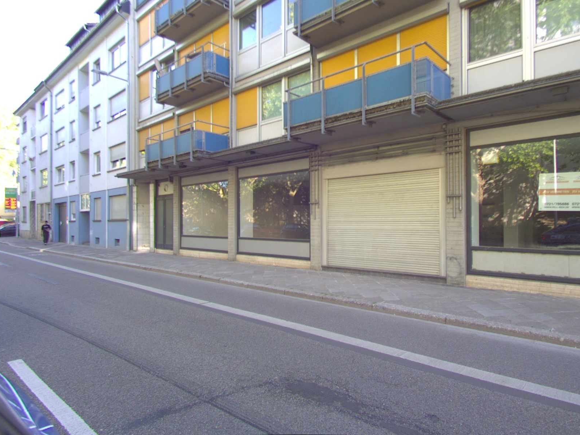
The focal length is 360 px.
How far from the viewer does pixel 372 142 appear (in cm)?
921

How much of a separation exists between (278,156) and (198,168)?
4.56 m

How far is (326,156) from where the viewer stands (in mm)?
10367

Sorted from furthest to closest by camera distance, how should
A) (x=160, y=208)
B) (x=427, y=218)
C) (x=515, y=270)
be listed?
(x=160, y=208) > (x=427, y=218) > (x=515, y=270)

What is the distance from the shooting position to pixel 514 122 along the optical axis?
278 inches

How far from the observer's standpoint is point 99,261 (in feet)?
52.1

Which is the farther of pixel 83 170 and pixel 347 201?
pixel 83 170

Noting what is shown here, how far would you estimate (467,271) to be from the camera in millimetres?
7615

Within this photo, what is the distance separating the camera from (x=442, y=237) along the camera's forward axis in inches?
317

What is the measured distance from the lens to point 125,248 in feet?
63.4

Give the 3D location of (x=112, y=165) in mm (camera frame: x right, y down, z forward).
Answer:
(-10334, -2971, 21523)

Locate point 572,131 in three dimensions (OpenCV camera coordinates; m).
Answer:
(5.19, -1.53, 6.44)

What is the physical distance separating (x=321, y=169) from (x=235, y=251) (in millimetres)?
4731

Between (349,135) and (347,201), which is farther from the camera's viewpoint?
(347,201)

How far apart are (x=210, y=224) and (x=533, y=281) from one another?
13.3 meters

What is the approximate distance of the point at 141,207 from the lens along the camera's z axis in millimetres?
18900

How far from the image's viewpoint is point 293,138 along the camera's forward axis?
9449 millimetres

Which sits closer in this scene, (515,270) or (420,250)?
(515,270)

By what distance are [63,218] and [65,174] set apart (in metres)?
3.66

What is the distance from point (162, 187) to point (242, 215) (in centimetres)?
577

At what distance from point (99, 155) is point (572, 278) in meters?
23.3

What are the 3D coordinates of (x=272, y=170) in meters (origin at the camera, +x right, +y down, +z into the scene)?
(-0.56, -1.49, 11.93)

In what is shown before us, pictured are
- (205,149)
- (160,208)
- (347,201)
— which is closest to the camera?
(347,201)
